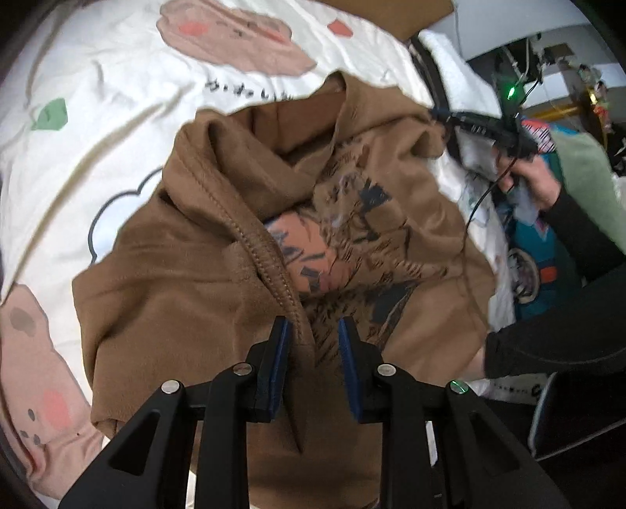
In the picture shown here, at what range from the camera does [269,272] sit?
0.131m

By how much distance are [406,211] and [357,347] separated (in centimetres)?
18.7

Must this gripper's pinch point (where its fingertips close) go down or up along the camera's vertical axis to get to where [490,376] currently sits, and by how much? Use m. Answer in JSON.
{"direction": "down", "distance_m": 0.131}

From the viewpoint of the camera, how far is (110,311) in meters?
0.098

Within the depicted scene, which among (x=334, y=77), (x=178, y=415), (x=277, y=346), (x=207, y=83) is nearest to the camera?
(x=178, y=415)

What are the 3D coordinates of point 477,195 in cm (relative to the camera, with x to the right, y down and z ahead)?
(35.0, -14.4, 41.4)

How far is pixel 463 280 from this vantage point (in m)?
0.306

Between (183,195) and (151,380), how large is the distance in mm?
109

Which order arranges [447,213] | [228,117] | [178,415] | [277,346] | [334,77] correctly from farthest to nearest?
[447,213] → [334,77] → [228,117] → [277,346] → [178,415]

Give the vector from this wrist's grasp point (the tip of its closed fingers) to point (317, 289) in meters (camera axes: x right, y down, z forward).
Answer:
(0.002, -0.017, 0.035)

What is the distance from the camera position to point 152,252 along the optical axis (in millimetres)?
118

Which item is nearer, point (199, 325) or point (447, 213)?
point (199, 325)

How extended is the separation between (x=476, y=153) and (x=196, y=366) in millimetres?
501

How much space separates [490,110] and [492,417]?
2.037 feet

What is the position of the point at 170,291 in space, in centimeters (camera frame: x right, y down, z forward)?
(-8.7, 1.7, 12.7)

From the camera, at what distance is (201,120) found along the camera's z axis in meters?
0.116

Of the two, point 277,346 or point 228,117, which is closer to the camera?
point 277,346

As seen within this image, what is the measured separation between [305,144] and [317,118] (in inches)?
1.03

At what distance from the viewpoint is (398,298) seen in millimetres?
241

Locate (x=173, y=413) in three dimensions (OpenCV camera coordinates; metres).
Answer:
(-0.042, 0.045, 0.053)

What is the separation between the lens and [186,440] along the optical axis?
0.053 meters

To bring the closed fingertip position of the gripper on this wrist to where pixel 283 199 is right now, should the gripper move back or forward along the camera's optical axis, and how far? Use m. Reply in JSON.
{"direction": "forward", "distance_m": 0.027}

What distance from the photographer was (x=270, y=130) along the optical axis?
162mm

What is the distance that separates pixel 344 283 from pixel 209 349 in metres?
0.103

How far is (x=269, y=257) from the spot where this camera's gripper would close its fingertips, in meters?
0.045

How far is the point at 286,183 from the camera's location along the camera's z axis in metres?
0.155

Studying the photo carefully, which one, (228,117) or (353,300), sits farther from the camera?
(353,300)
